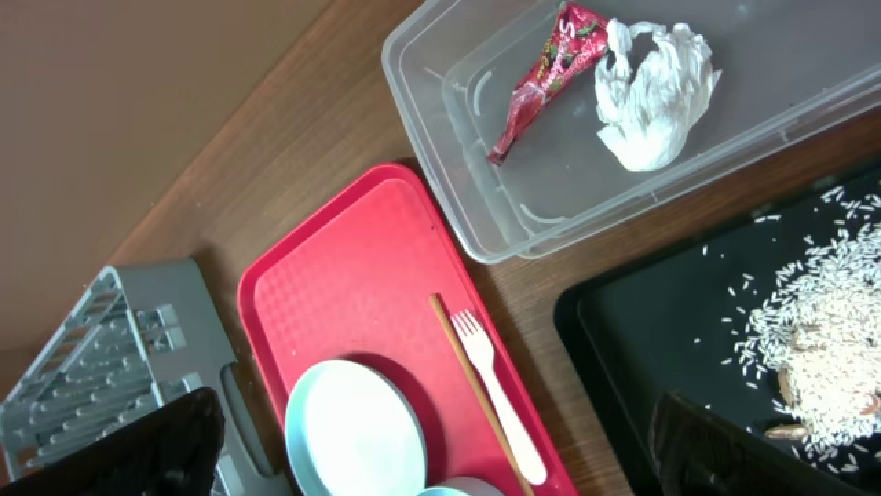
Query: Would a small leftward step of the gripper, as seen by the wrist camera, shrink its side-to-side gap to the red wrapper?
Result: no
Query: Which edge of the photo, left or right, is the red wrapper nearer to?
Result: right
